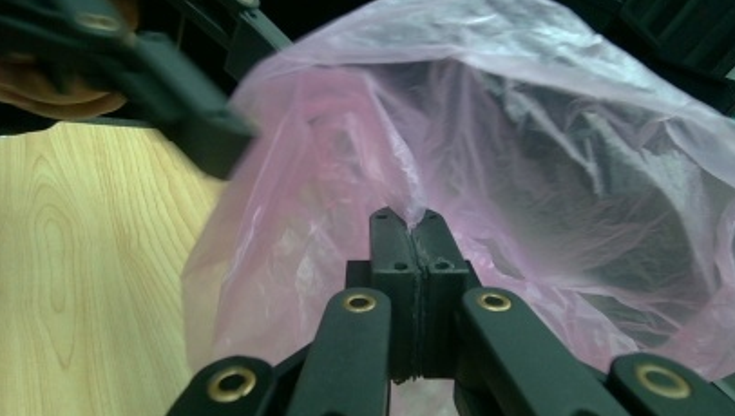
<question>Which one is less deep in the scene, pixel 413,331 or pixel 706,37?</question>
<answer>pixel 413,331</answer>
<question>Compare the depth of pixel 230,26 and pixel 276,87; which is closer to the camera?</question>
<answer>pixel 276,87</answer>
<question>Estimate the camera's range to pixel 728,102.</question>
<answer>1.334 m</answer>
